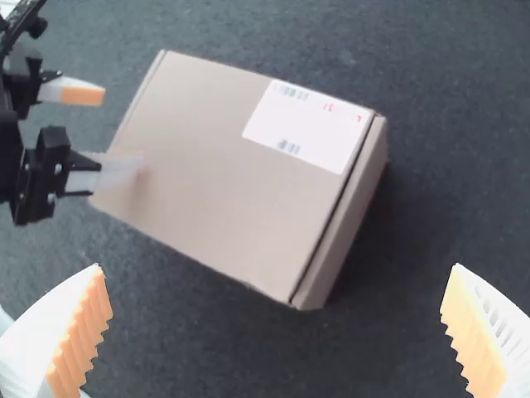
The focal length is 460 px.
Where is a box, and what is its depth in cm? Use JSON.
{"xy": [257, 184], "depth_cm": 27.4}
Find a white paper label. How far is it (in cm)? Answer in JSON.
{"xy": [315, 128], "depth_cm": 27.1}
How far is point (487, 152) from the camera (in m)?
0.330
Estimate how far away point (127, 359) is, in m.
0.372
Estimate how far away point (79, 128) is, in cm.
44.1
